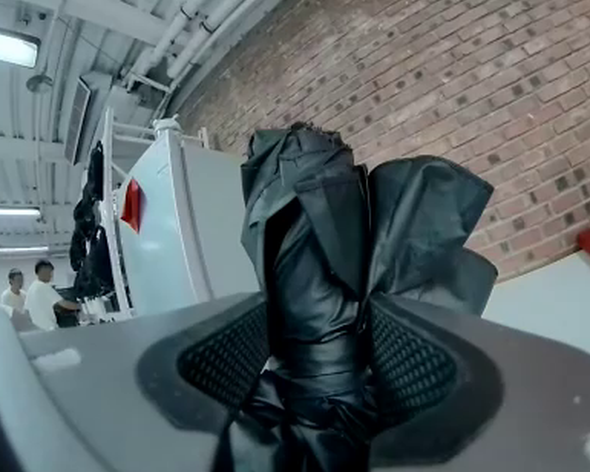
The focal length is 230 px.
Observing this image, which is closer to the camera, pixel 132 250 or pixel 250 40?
pixel 132 250

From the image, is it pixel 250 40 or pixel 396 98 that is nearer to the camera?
pixel 396 98

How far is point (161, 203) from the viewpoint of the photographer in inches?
24.12

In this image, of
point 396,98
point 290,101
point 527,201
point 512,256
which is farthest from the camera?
point 290,101

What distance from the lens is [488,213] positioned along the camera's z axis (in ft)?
2.05

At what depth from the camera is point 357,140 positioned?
2.832 feet

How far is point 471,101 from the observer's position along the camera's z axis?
0.57 meters

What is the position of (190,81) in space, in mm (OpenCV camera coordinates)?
(-888, -1190, 1541)

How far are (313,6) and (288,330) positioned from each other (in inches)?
57.66

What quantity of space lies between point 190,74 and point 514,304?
226.4 centimetres

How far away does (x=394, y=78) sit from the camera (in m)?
0.72

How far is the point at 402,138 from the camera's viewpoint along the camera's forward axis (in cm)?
75.4

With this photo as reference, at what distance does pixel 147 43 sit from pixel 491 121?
215.0 cm

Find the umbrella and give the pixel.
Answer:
(327, 235)

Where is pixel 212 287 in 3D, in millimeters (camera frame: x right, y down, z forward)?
(-214, 137, 607)

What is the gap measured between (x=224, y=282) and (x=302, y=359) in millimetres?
574

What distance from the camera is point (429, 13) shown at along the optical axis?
0.56 metres

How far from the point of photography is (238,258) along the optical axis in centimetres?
70.6
